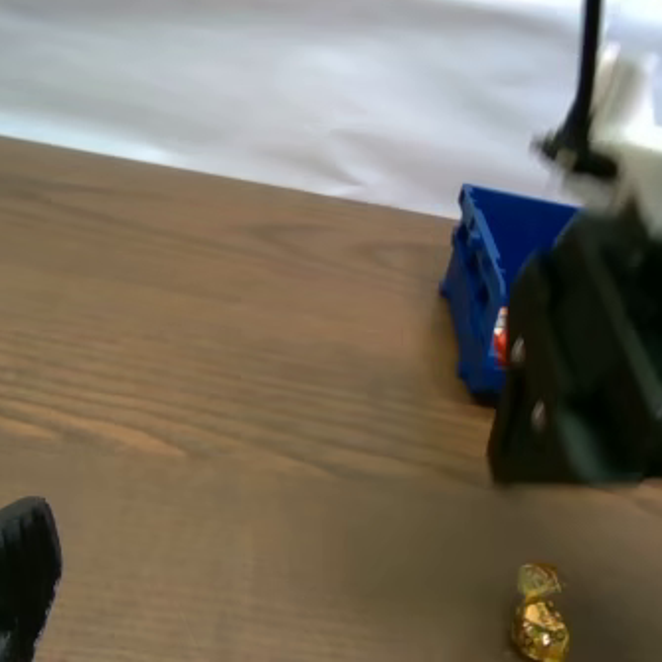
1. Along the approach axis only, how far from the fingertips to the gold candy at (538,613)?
~0.112 meters
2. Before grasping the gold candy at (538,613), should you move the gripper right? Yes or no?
Yes
